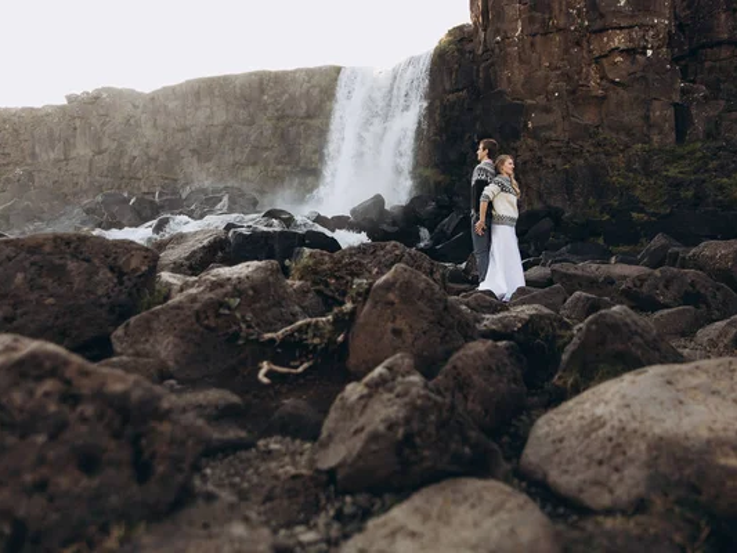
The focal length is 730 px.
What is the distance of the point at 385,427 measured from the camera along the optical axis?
3458mm

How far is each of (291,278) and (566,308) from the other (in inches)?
138

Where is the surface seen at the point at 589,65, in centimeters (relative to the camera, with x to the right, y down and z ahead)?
(746, -710, 2458)

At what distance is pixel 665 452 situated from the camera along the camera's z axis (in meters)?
3.47

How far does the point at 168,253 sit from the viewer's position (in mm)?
7589

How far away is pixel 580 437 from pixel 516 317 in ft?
6.31

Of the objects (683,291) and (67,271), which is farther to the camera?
(683,291)

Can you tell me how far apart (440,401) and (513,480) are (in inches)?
22.3

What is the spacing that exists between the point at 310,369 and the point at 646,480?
2252 mm

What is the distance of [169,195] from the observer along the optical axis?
4534 centimetres

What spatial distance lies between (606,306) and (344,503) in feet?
17.7

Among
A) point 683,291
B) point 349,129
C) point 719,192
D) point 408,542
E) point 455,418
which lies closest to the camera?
point 408,542

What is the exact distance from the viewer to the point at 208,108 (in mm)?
49346

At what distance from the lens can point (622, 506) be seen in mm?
3380

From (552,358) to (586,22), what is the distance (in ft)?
71.2

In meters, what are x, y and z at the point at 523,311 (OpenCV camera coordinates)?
(1.22, 0.28, 5.76)

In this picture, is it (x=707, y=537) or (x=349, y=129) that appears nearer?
(x=707, y=537)

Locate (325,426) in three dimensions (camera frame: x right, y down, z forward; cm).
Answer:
(-23, 80, 392)

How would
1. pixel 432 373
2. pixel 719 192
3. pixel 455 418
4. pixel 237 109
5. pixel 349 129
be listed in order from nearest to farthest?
pixel 455 418
pixel 432 373
pixel 719 192
pixel 349 129
pixel 237 109

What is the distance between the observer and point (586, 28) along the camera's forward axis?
24.3 m

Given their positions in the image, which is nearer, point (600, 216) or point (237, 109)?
point (600, 216)

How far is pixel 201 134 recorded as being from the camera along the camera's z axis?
1952 inches

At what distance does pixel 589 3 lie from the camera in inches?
953
